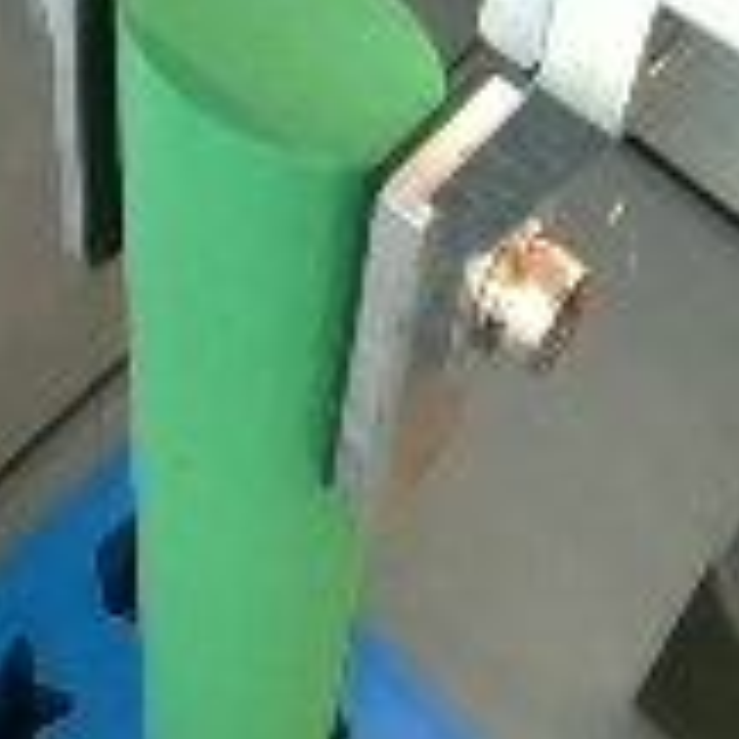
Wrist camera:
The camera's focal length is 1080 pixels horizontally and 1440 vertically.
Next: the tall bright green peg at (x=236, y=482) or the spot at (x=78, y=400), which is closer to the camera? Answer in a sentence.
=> In this photo, of the tall bright green peg at (x=236, y=482) and the spot at (x=78, y=400), the one closer to the camera is the tall bright green peg at (x=236, y=482).
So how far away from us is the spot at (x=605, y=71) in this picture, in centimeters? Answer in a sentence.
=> Measured from the camera, the spot at (x=605, y=71) is 10.8 centimeters away.
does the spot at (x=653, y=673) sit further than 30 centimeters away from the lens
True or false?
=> true
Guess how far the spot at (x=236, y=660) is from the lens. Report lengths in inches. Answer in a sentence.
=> In camera coordinates, the spot at (x=236, y=660) has a depth of 6.8 inches.
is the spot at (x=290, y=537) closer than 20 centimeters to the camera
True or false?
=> true
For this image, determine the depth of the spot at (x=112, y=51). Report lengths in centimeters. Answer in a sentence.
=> Looking through the camera, the spot at (x=112, y=51) is about 14.1 centimeters away.
